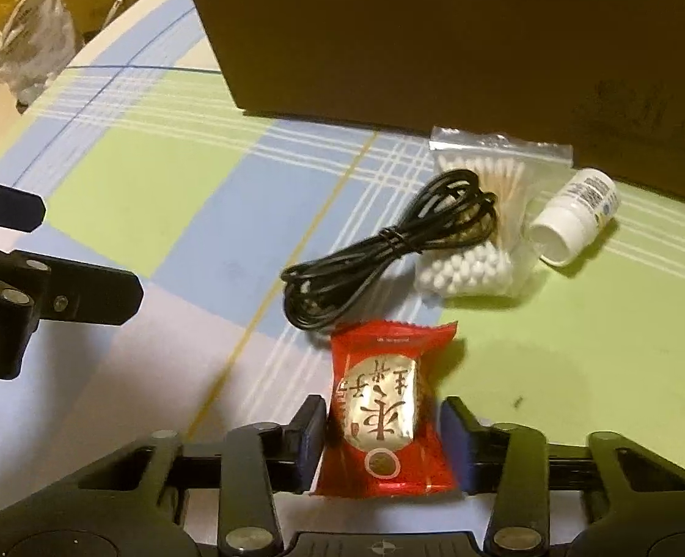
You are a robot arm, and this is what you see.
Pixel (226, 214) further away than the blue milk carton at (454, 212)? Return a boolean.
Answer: can't see any blue milk carton
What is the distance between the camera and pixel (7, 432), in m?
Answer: 0.203 m
